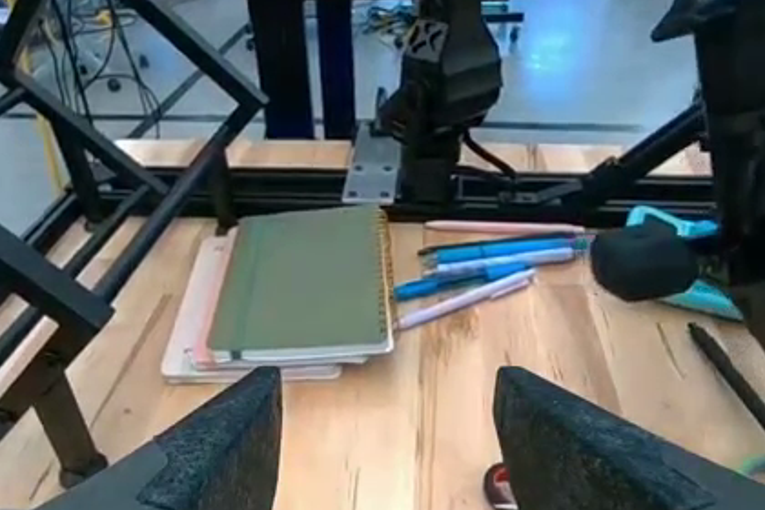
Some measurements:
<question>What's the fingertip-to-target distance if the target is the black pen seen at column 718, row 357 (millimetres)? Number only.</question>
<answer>400</answer>
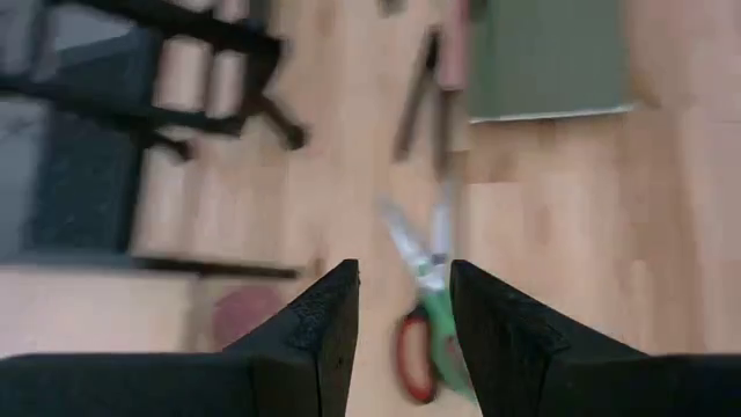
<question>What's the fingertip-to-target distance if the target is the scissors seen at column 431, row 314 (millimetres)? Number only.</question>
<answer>210</answer>
